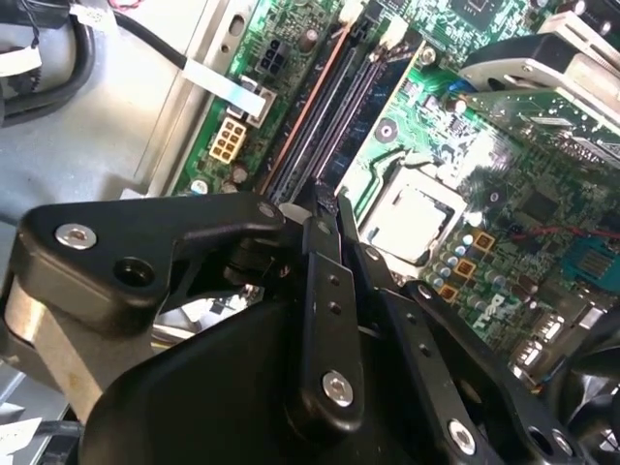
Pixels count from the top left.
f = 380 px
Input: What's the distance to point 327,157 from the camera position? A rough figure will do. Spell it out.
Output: One hundred sixty-eight millimetres.
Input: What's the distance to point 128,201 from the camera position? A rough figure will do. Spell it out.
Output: Eighty-six millimetres.
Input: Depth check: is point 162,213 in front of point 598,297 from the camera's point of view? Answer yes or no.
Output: Yes.
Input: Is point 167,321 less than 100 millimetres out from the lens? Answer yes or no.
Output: No.
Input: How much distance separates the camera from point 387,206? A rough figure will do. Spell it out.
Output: Two hundred two millimetres.
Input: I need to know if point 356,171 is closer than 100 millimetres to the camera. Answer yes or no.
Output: No.
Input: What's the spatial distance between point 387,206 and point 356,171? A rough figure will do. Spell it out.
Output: Twenty-four millimetres.
